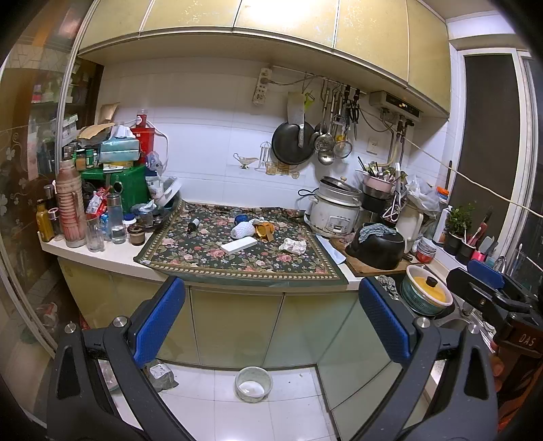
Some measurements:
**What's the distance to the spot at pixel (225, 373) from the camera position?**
92.8 cm.

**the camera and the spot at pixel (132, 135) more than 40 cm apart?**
Yep.

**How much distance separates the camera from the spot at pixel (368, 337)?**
65.7 cm.

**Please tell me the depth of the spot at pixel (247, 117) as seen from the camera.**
95.9 cm.

